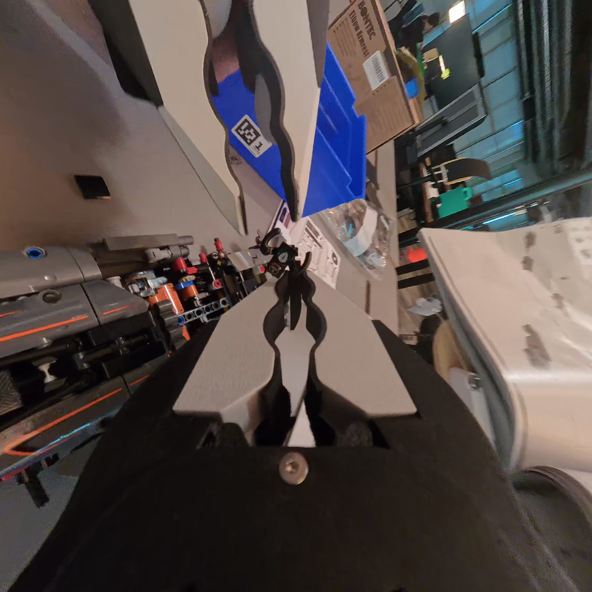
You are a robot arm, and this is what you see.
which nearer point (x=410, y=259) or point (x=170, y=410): point (x=170, y=410)
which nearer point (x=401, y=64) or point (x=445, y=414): point (x=445, y=414)
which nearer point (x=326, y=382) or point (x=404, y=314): point (x=326, y=382)
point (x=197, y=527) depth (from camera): 0.042 m
